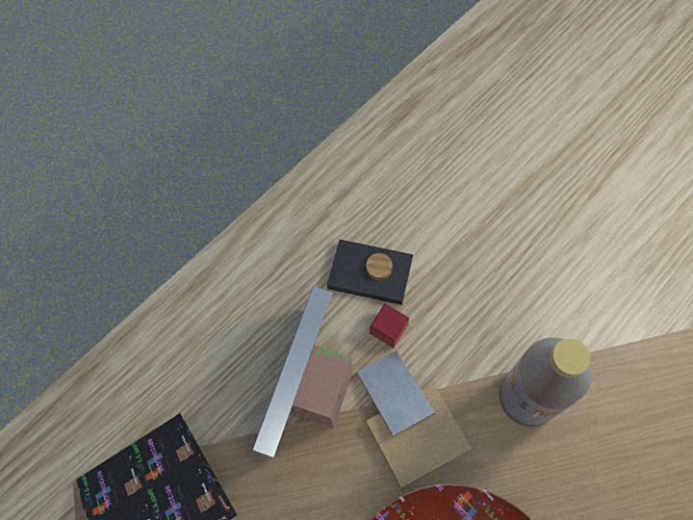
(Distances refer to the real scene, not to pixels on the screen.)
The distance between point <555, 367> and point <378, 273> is 9.8 inches.
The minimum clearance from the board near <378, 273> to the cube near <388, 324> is 0.5 inches.
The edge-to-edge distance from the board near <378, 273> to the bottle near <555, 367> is 5.3 inches.
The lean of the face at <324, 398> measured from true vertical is 90 degrees.
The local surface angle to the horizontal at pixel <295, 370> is 12 degrees.
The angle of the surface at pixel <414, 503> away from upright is 54 degrees.
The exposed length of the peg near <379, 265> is 0.4 inches.
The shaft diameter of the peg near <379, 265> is 1.1 inches.
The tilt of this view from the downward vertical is 22 degrees.
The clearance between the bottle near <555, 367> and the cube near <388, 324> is 4.6 inches.
